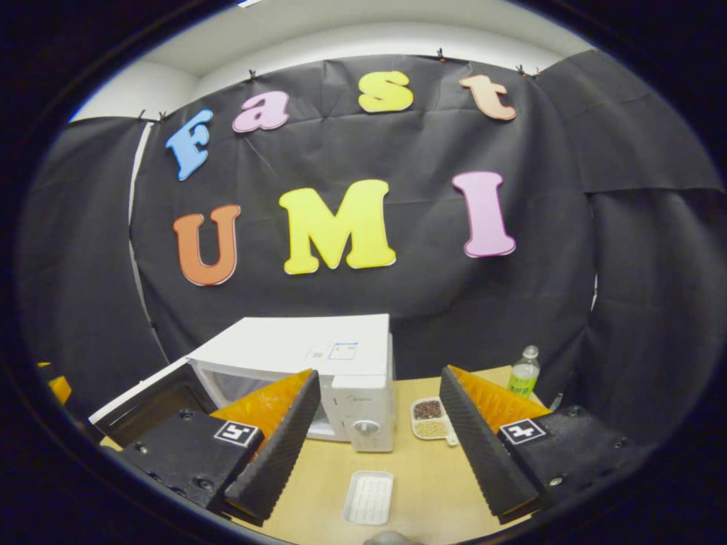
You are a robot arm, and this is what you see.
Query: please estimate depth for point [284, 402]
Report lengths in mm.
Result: Close to 100 mm.
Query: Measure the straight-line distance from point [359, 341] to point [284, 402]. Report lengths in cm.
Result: It comes to 35.9 cm.
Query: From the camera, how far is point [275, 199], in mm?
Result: About 727 mm.
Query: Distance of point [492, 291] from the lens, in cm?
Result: Roughly 69.0 cm from the viewpoint.
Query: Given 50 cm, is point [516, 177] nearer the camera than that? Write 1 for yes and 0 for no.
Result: 0
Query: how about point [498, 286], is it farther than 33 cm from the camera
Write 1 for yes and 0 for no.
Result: 1
